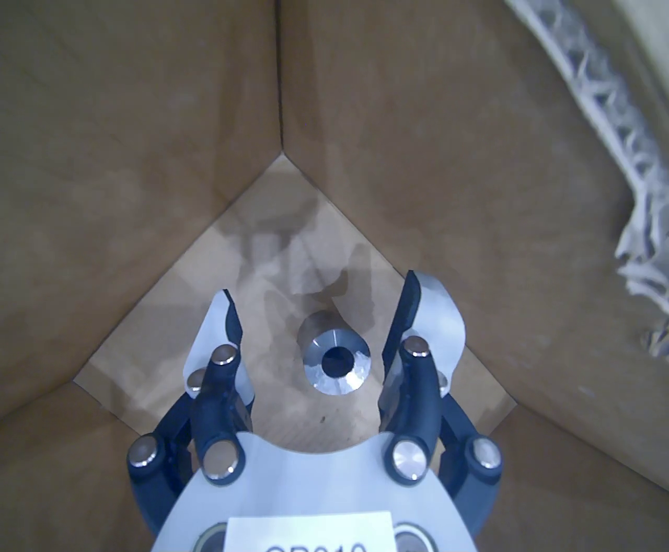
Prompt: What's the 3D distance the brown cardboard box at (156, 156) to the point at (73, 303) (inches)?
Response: 3.1 in

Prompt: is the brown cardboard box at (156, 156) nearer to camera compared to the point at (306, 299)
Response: yes

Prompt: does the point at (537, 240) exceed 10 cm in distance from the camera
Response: no

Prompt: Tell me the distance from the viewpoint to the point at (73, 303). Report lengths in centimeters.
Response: 10.6 cm

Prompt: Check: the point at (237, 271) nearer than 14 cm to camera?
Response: no

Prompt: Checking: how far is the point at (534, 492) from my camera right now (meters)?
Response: 0.164 m

